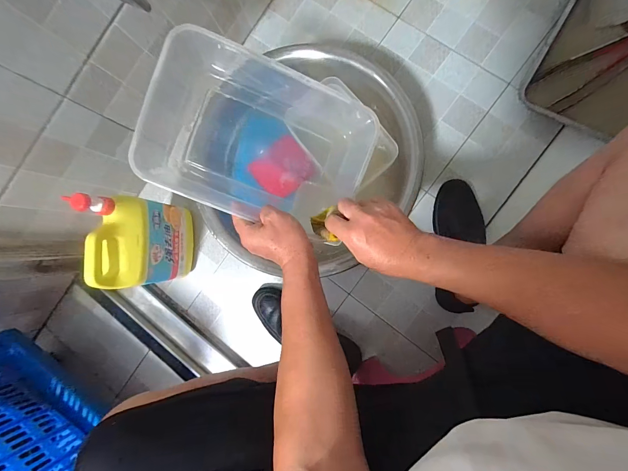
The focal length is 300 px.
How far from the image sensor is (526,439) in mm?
230

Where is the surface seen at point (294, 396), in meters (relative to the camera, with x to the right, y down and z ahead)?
(-0.021, 0.175, 0.327)

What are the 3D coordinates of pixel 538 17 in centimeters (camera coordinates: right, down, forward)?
(48.2, -46.8, 64.8)

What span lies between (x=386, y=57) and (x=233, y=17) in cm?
36.5

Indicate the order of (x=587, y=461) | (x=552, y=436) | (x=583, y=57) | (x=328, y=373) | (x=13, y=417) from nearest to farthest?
1. (x=587, y=461)
2. (x=552, y=436)
3. (x=328, y=373)
4. (x=13, y=417)
5. (x=583, y=57)

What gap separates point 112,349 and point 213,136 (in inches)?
23.67

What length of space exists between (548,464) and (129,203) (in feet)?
2.13

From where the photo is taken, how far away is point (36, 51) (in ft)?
1.45

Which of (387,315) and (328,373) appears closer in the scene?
(328,373)

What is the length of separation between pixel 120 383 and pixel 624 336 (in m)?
0.95

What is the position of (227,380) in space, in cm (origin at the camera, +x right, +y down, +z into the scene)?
(-11.8, 19.8, 41.0)

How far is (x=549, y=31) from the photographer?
24.86 inches

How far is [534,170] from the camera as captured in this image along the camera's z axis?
66.6 cm

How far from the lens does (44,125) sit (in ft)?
1.67

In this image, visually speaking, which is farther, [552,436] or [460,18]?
[460,18]

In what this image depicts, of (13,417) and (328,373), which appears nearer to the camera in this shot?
(328,373)

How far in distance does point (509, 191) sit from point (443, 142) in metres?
0.18

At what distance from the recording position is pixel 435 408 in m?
0.44

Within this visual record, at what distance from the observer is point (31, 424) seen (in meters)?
0.55

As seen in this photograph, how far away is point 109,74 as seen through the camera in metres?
0.54

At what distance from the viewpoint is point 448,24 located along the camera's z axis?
0.69m

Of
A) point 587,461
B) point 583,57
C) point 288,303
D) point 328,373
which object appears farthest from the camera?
point 583,57

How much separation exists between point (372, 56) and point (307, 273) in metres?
0.59
